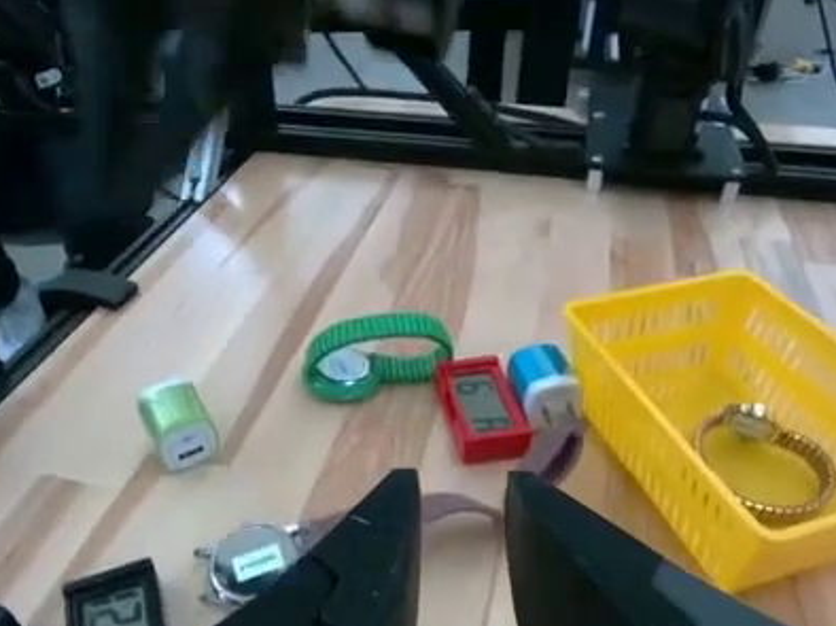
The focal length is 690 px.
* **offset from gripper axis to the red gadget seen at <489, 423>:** 3.4 cm to the right and 8.4 cm down
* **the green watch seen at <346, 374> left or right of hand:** left
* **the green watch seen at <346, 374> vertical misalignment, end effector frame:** 7.2 cm down
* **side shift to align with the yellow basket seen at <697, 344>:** 15.0 cm to the right
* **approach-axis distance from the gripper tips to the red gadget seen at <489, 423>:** 21.6 cm
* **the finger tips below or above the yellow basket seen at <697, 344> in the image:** below
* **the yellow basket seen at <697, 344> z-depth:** 37.1 cm
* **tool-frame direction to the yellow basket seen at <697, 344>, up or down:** down
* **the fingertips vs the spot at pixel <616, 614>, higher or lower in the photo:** higher
